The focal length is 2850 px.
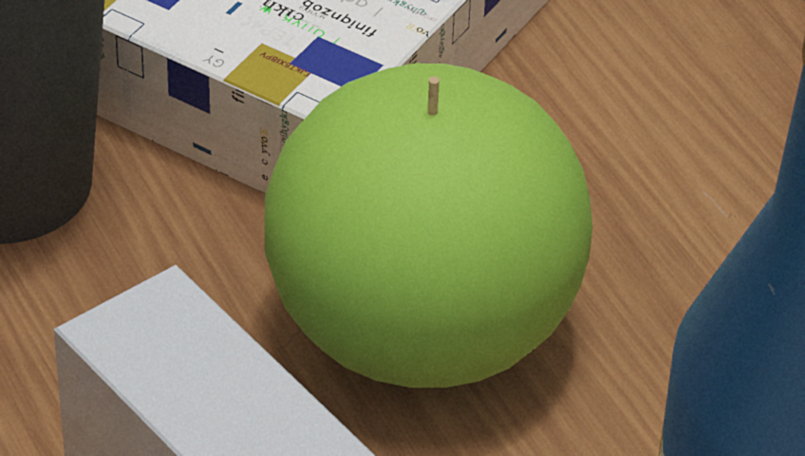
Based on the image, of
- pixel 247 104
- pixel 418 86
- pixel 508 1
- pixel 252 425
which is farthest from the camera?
pixel 508 1

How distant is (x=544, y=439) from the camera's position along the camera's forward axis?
2.318 ft

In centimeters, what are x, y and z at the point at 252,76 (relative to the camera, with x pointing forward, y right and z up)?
(74.9, -3.9, 4.0)

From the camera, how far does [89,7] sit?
708mm

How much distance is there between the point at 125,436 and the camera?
2.155 ft

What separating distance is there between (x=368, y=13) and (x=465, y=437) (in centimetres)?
12.9

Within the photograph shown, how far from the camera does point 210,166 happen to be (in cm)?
77.3

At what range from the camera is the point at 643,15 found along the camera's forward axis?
826mm

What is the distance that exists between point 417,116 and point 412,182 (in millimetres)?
19

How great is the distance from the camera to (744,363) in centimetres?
51.5

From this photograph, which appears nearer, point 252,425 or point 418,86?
point 252,425

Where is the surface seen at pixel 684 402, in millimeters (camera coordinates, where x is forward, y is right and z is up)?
(530, 53, -32)

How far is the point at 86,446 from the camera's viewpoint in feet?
2.230

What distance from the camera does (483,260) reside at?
669 mm

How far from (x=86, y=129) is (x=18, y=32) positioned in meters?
0.054

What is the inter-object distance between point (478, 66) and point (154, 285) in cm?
16.2

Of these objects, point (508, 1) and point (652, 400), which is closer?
point (652, 400)

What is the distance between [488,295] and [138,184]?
136 millimetres

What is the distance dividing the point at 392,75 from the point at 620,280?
0.094 meters

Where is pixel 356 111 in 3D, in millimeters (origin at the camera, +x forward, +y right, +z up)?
(684, -11, 28)

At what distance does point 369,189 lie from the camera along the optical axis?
2.198 ft

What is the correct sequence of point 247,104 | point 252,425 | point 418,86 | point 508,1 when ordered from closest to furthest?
point 252,425 < point 418,86 < point 247,104 < point 508,1
